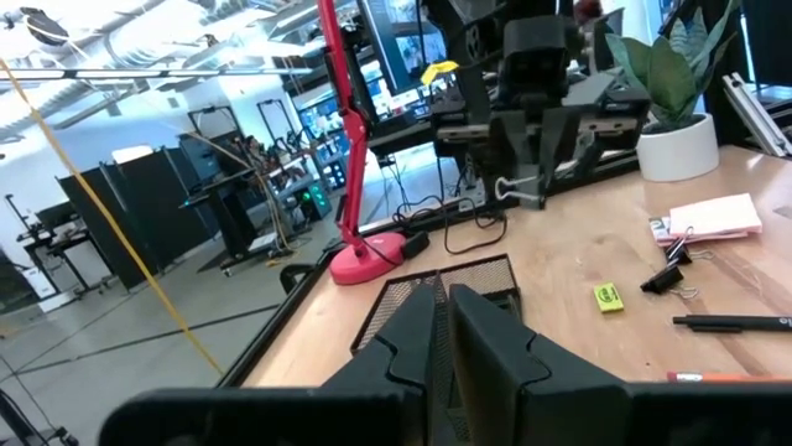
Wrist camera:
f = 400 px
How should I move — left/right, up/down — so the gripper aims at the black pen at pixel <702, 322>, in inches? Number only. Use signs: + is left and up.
(-8.9, -4.8)

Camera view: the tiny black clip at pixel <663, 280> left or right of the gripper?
right

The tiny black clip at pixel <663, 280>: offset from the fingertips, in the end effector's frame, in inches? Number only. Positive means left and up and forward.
(-9.2, -4.6, 9.2)

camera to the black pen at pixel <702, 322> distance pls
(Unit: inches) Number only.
12.3

